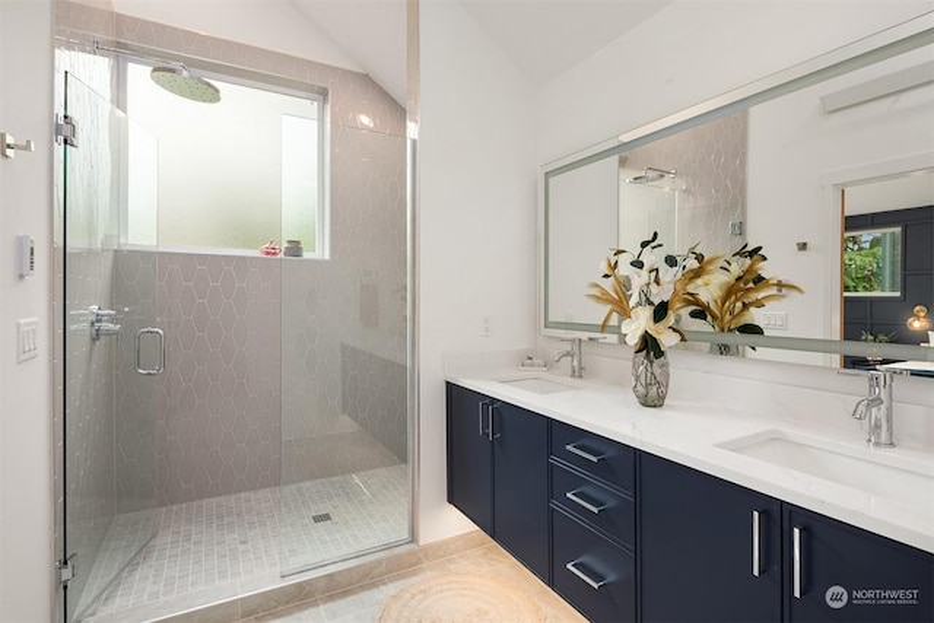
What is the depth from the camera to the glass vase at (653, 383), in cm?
168.0
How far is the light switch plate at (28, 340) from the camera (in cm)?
142.0
